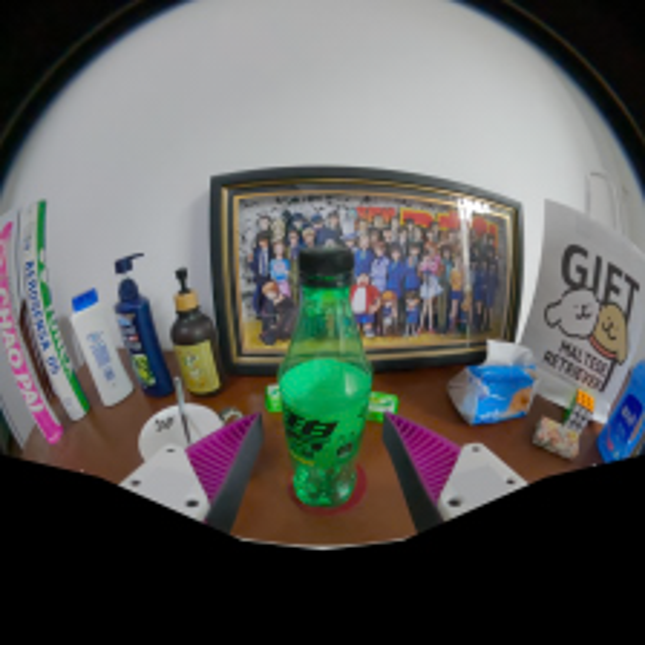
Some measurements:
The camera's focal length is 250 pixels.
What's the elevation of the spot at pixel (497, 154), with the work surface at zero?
Its height is 0.476 m.
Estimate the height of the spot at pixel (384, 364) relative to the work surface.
Its height is 0.022 m.
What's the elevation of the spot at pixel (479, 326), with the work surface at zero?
It's 0.078 m up.
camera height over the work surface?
It's 0.269 m up.
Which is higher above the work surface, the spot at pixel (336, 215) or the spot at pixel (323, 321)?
It's the spot at pixel (336, 215).
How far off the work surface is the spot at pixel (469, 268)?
It's 0.193 m up.
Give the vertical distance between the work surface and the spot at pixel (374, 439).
Its height is 0.000 m.
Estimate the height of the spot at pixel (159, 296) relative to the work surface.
Its height is 0.133 m.
